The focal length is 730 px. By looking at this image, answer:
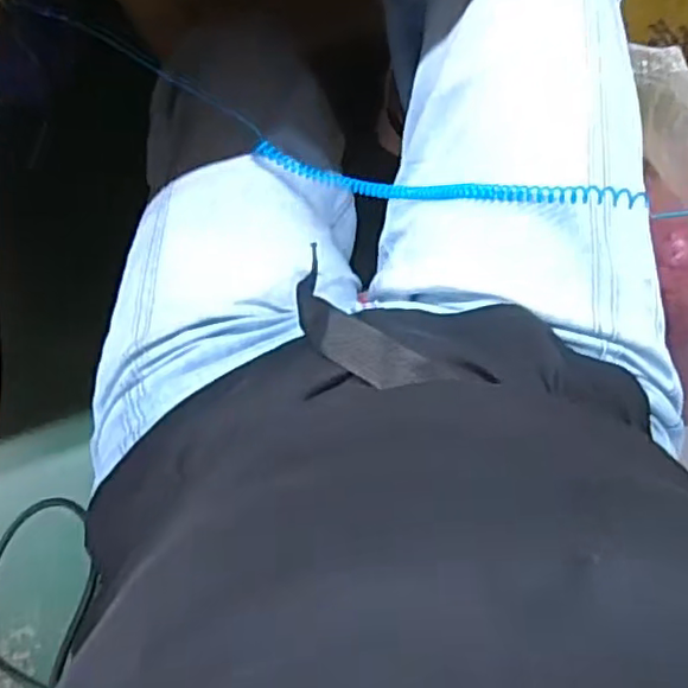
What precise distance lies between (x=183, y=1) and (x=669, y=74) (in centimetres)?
58.8

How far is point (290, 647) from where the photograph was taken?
0.176 m

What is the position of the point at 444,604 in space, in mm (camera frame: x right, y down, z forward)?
(26, 66, 188)

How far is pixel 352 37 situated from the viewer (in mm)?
907

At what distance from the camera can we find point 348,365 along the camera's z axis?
0.366 m

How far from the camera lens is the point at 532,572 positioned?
0.648 feet

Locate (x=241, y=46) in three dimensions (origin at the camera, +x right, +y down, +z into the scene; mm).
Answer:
(-127, -372, 896)

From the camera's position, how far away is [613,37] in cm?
45.7

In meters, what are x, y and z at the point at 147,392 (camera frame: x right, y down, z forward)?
(-0.125, 0.030, 0.473)

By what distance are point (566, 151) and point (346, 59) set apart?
0.548m

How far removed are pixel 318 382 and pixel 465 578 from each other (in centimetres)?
17.7

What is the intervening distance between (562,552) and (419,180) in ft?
1.213

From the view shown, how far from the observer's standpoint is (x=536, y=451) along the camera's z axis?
26.2 cm

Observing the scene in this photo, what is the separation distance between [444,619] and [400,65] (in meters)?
0.501

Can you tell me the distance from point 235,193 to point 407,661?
43.1 cm

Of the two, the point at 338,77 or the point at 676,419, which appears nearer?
the point at 676,419

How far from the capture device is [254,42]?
0.895 meters

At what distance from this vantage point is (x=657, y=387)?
18.08 inches

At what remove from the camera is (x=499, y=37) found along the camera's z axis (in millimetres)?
459
